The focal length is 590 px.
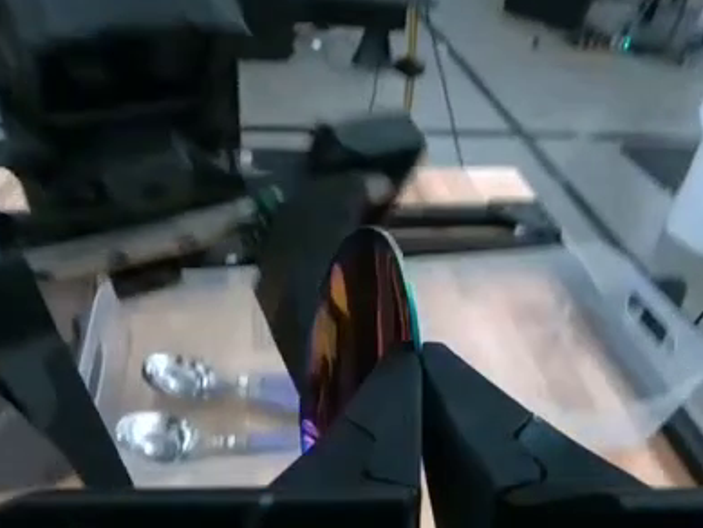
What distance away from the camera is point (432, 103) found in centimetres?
296.7

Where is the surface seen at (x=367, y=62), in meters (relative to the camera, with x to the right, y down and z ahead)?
(0.096, -1.147, 3.317)

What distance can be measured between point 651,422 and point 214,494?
433 mm

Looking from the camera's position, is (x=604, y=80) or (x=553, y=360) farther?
(x=604, y=80)

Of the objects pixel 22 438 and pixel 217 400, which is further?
pixel 217 400

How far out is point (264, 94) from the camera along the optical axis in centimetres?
289.1

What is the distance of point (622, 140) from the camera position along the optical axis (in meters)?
2.84

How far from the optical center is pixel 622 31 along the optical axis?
389.0 centimetres

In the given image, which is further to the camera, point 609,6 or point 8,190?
point 609,6

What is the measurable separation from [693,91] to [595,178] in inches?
60.49

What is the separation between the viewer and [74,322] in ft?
1.48

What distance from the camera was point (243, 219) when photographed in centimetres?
18.6

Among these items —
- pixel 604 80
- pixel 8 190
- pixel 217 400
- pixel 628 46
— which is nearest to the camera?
pixel 217 400

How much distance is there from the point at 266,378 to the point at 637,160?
2706 mm

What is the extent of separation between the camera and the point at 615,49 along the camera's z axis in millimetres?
3949

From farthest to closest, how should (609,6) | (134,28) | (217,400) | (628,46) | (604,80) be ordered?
(609,6)
(628,46)
(604,80)
(217,400)
(134,28)

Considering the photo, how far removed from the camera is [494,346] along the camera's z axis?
1.580 ft

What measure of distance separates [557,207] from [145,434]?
2.16 metres

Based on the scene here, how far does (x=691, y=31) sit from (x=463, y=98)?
2.08 metres

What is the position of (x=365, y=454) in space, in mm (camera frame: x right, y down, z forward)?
(2, 21, 64)

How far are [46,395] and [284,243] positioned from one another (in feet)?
0.25

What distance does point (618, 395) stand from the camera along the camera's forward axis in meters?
0.45

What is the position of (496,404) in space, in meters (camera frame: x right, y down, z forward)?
(0.019, 0.019, 0.078)
